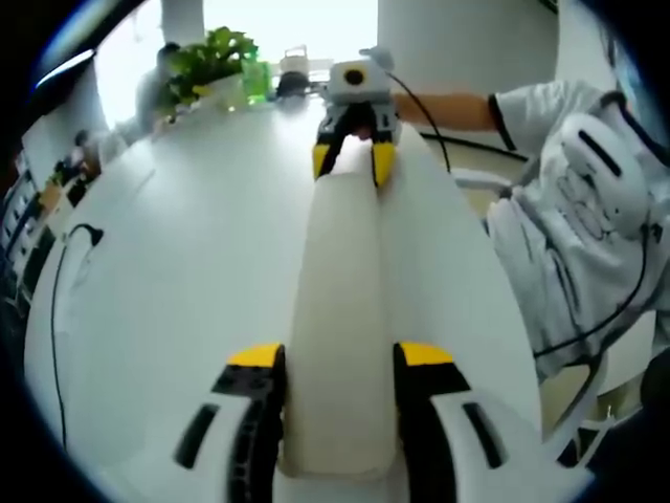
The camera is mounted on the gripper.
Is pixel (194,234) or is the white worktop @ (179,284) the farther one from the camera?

pixel (194,234)

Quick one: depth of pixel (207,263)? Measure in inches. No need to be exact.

7

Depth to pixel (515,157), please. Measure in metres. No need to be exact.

2.08

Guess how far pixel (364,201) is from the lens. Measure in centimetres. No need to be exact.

17

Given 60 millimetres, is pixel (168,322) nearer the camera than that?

nope

